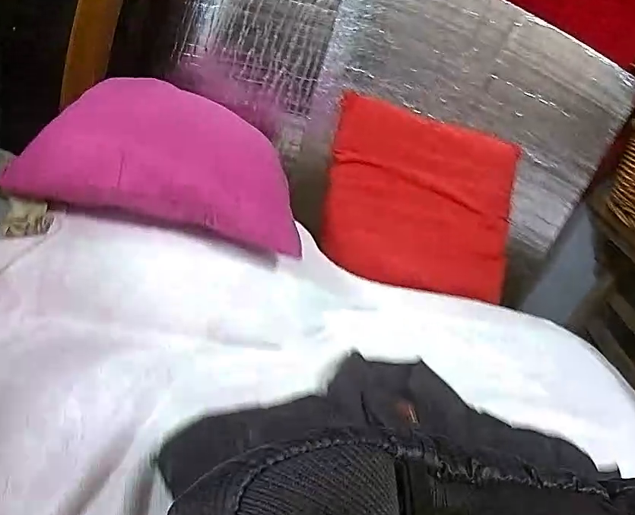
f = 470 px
Q1. Depth of pixel 481,77 from the viewer in centimetres? Leave out the unit.
A1. 90.2

Q2. What's the distance to pixel 588,338 from the camera position in centimetres? Leave out the unit.
A2. 115.7

Q3. the depth at pixel 283,377 in centimetres? Leave out the unit.
A3. 53.1

Q4. Say whether pixel 267,144 is located less than 30 cm from the camera that shot this. Answer yes or no.
A4. No.

Q5. how far away is pixel 556,352 from the camera in this shot
Give it in centimetres. Leave out the unit.
A5. 76.8

Q6. Which is the more faraway one, pixel 227,169 or pixel 436,286?
A6. pixel 436,286

